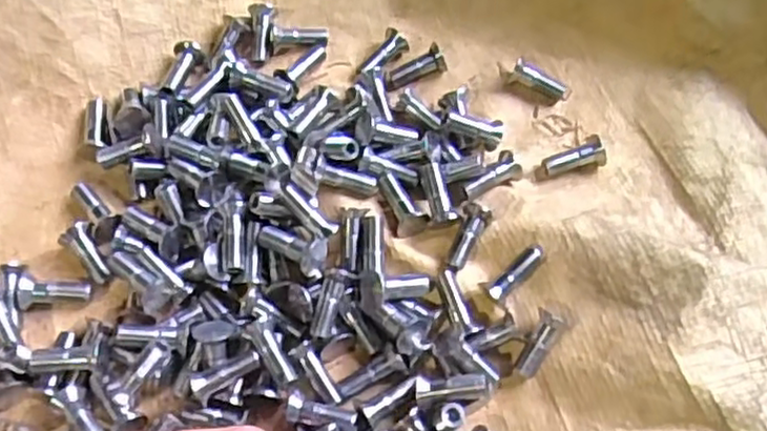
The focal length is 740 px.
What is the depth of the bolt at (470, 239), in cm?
39.7
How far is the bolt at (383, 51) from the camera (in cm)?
46.1
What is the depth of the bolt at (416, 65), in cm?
45.6
